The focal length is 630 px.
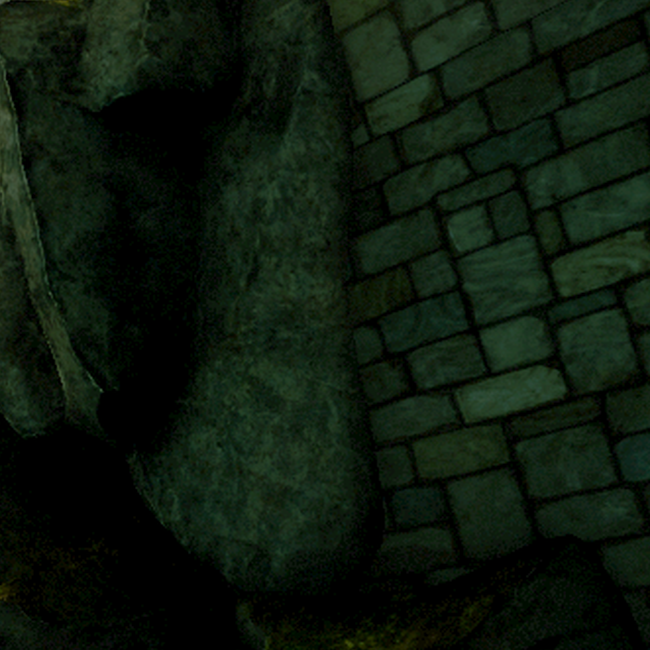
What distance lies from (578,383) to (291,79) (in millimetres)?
4400

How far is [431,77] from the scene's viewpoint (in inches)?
249

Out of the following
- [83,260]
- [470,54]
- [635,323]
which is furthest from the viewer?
[83,260]

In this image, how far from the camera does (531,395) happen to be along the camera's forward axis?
19.0ft

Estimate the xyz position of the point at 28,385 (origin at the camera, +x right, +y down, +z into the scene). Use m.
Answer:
(-3.43, 0.72, 7.60)

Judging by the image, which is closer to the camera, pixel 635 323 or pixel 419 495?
pixel 635 323

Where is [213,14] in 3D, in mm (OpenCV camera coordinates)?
(-1209, -3423, 7120)

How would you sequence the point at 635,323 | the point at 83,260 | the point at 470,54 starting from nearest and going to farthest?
the point at 635,323
the point at 470,54
the point at 83,260

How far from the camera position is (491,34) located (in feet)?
19.8

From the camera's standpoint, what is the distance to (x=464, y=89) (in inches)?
243

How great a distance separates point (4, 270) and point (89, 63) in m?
2.55

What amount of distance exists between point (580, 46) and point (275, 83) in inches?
127

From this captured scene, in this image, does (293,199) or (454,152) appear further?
(293,199)

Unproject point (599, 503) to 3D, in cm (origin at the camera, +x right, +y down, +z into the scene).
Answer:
(250, 162, 550)

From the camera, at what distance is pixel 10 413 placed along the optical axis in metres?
7.72

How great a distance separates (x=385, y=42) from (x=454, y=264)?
8.07 feet

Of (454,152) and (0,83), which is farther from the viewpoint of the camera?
(0,83)

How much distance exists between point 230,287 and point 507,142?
3.25 meters

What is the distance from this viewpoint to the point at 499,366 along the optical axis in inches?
234

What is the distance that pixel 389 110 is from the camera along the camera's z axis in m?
6.54

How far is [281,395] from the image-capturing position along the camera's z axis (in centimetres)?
680

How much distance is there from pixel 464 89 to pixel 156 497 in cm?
545

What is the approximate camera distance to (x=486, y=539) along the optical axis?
19.6ft
